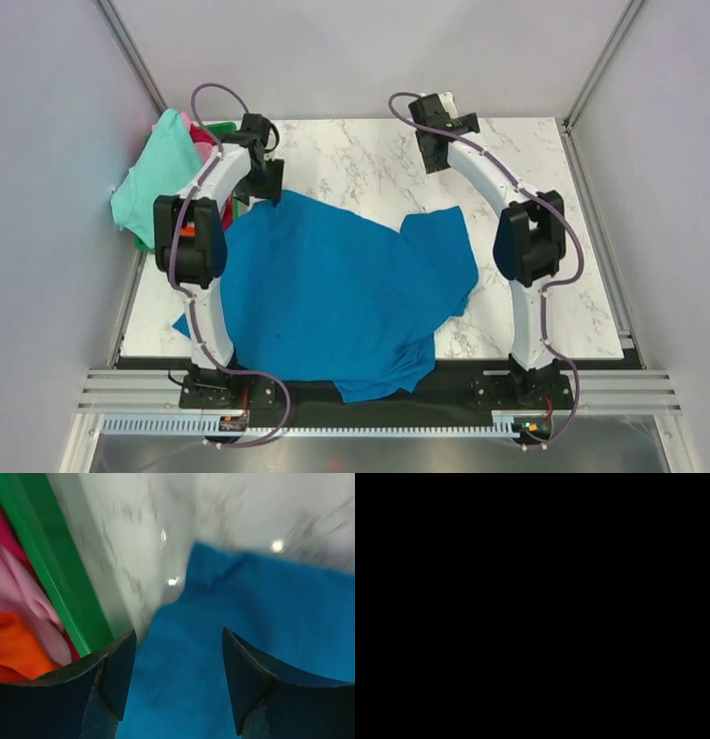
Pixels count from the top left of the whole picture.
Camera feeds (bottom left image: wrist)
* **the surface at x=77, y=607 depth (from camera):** 6.5 inches
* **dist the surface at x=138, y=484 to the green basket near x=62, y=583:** 3.8 inches
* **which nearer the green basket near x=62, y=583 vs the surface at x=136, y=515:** The green basket near x=62, y=583
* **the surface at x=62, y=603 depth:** 6.0 inches
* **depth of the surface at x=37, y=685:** 1.9 inches
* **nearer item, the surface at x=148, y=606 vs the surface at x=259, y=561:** The surface at x=259, y=561
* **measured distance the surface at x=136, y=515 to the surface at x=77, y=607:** 3.5 inches
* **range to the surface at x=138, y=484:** 6.7 inches
